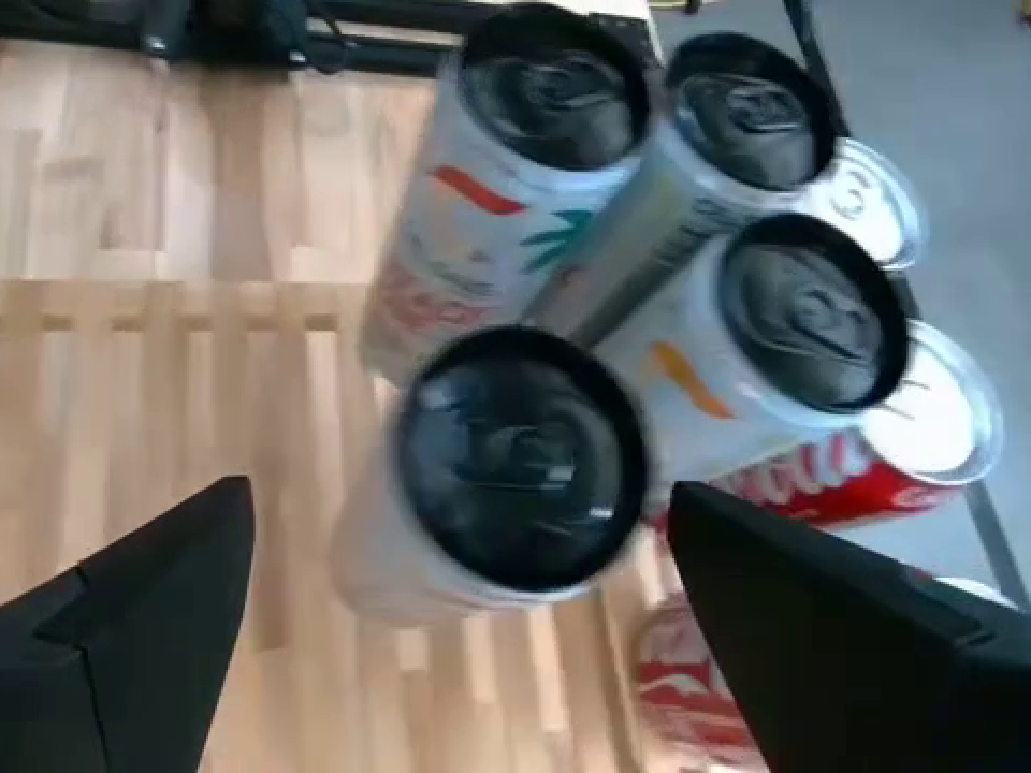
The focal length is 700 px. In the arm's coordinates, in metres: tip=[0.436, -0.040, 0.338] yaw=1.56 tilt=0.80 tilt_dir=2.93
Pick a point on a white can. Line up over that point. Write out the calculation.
White can: pixel (518, 464)
Going straight down, the gripper lands at: (459, 522)
Gap right in the picture ≈ 0.011 m
Gap up in the picture ≈ 0.010 m
Picture right, in the arm's axes = (cos(yaw), sin(yaw)) = (cos(1.56), sin(1.56)) = (0.011, 1.000)
Picture up, in the arm's axes = (-sin(yaw), cos(yaw)) = (-1.000, 0.011)
Move = gap right × picture right + gap up × picture up = 0.011 × (0.011, 1.000) + 0.010 × (-1.000, 0.011) = (-0.010, 0.011) m
New position = tip + move = (0.436, -0.040) + (-0.010, 0.011) = (0.426, -0.029) m
Distance to move = √((-0.010)² + 0.011²) = 0.015 m
Lined up already (within 0.02 m)? 0.015 < 0.02, so yes
